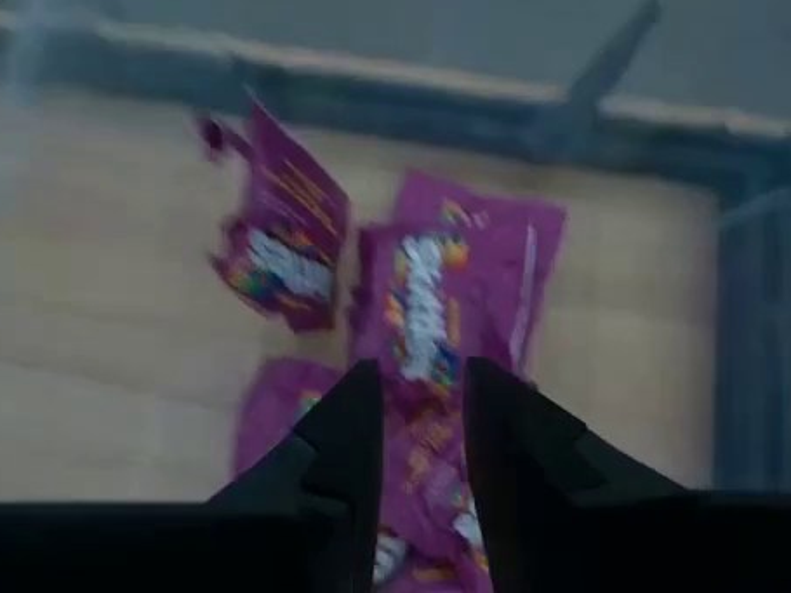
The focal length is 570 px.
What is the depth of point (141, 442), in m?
0.23
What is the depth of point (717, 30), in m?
0.27
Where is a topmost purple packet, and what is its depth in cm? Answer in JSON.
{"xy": [285, 230], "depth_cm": 18.8}
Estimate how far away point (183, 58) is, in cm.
26.8
